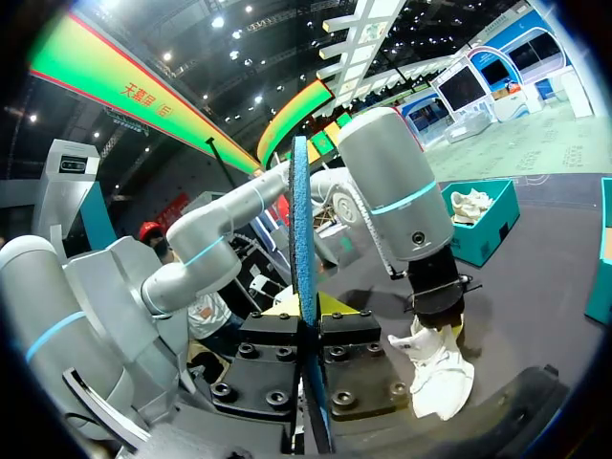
the depth at the spot at column 221, row 141?
Options: 6.55 m | 13.61 m
Answer: 6.55 m
distance from camera to the spot at column 404, row 167?
Options: 0.20 m | 0.04 m | 0.42 m | 0.09 m
Answer: 0.20 m
Can you tell if the spot at column 214, row 91 is more than 2 m away from the camera?
Options: No | Yes
Answer: Yes
Quick one: depth of the spot at column 450, row 110?
Options: 5.28 m | 7.76 m
Answer: 5.28 m
Please tell me whether the spot at column 260, row 87 or the spot at column 456, row 262 is farther from the camera.
Options: the spot at column 456, row 262 | the spot at column 260, row 87
Answer: the spot at column 260, row 87
camera to the spot at column 208, row 329 distance pls
Options: 1.20 m | 1.74 m
Answer: 1.20 m
I'm wondering how far the spot at column 456, row 262 is from the spot at column 214, row 91.
Options: 7.03 m | 3.78 m | 2.03 m | 1.09 m
Answer: 7.03 m
